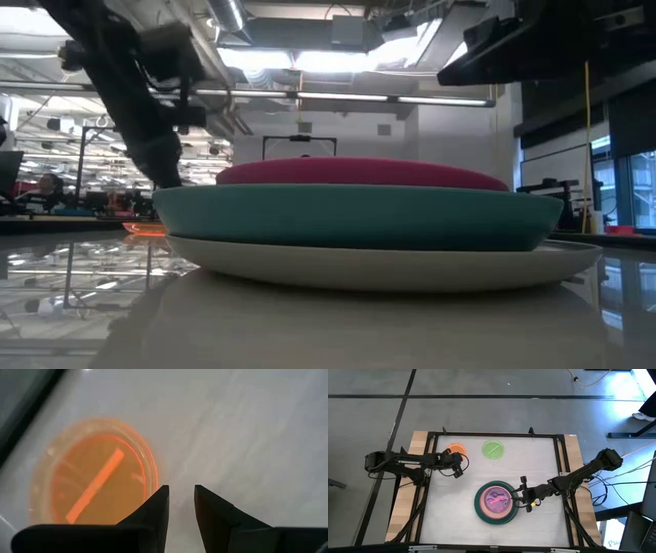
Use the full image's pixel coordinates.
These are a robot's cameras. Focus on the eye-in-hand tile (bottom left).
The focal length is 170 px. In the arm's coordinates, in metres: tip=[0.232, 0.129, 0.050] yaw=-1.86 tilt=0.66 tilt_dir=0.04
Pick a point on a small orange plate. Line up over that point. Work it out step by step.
Small orange plate: pixel (92, 479)
Where the gripper would land: (190, 497)
Gap right in the image ≈ -0.118 m
Gap up in the image ≈ 0.023 m
Image right, in the arm's axes = (cos(yaw), sin(yaw)) = (cos(-1.86), sin(-1.86)) = (-0.285, -0.958)
Image up, in the arm's axes = (-sin(yaw), cos(yaw)) = (0.958, -0.285)
Move = gap right · image right + gap up · image up = -0.118 · (-0.285, -0.958) + 0.023 · (0.958, -0.285) = (0.056, 0.106) m
Target = tip + move = (0.232, 0.129) + (0.056, 0.106) = (0.288, 0.235) m
Length of the move = √(0.056² + 0.106²) = 0.120 m
Already lined up (within 0.02 m)? 0.120 ≥ 0.02, so no
